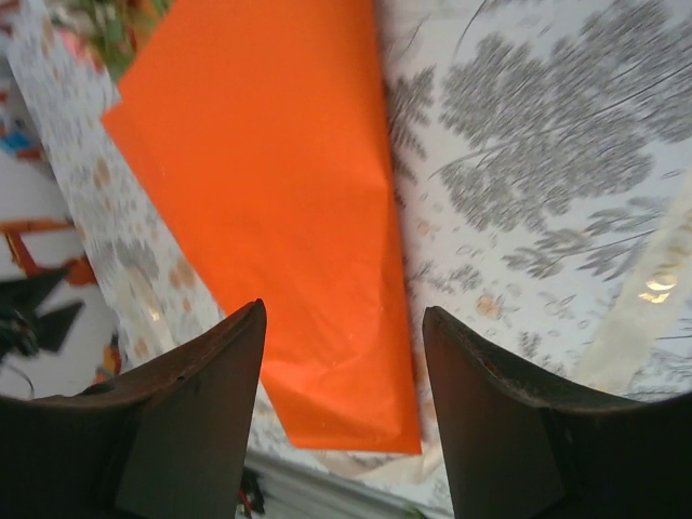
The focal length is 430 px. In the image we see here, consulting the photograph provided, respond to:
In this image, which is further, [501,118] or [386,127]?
[386,127]

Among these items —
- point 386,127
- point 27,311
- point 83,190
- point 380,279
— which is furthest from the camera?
point 83,190

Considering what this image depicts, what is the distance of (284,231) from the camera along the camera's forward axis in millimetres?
320

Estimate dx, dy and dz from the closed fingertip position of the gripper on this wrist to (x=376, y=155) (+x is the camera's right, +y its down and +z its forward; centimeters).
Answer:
(2.0, -8.3, 11.7)

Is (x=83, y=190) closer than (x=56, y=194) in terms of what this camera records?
Yes

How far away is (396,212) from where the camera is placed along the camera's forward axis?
0.977 ft

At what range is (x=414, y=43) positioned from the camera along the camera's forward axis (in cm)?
25.2

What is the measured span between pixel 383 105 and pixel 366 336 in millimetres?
157

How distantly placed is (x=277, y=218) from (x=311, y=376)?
0.410ft

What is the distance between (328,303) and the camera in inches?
12.27

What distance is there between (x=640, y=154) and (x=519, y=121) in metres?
0.06

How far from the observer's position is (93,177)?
648 millimetres

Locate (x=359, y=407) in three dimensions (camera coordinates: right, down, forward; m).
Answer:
(0.009, 0.113, 0.323)

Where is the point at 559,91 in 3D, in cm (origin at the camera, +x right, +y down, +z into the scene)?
(10.6, -8.3, 21.1)

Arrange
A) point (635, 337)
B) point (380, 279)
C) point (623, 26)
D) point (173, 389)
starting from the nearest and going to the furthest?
point (173, 389), point (623, 26), point (635, 337), point (380, 279)

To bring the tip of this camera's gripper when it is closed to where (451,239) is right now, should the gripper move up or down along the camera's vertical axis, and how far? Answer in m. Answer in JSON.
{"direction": "up", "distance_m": 0.031}

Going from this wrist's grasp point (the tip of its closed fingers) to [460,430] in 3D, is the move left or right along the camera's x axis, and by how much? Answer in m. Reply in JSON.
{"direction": "right", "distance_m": 0.028}

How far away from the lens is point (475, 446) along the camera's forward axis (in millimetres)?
89

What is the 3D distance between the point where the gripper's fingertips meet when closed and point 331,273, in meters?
0.15

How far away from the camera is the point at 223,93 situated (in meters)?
0.30

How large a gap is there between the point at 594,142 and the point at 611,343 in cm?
10.9

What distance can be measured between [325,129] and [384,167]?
0.04 m

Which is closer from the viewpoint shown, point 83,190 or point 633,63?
point 633,63

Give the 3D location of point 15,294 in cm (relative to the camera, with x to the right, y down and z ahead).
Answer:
(-39.9, 4.4, 50.5)

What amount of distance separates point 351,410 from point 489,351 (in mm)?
249

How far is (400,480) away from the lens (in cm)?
38.6

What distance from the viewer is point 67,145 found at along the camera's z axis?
0.68m
